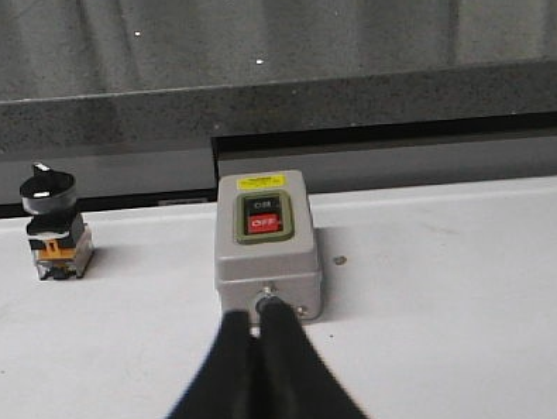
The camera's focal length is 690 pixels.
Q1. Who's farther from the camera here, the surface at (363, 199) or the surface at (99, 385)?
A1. the surface at (363, 199)

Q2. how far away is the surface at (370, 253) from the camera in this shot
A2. around 463 millimeters

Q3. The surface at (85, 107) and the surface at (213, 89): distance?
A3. around 93 millimeters

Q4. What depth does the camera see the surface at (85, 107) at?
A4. around 489 millimeters

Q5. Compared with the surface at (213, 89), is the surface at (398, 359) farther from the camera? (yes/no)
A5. no

